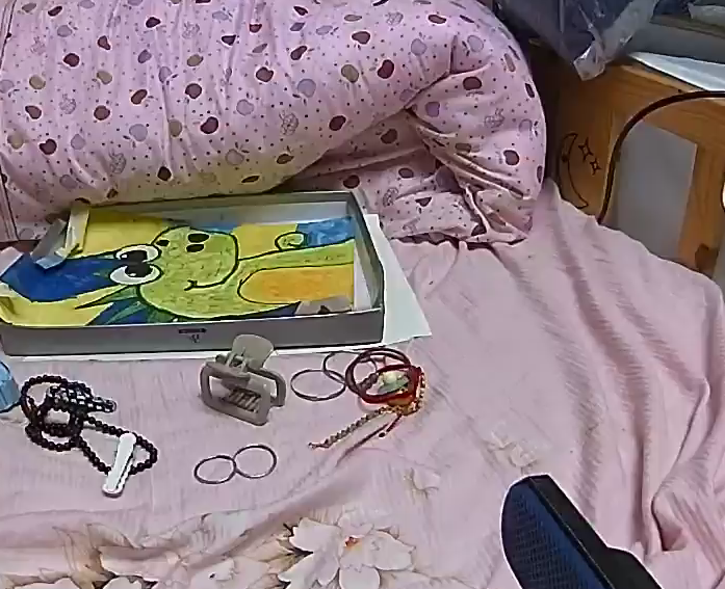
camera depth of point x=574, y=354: 512 mm
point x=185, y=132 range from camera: 640 mm
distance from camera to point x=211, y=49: 665 mm
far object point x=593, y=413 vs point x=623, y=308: Point x=623, y=308
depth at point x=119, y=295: 601 mm
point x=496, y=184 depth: 691 mm
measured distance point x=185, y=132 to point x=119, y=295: 187 mm
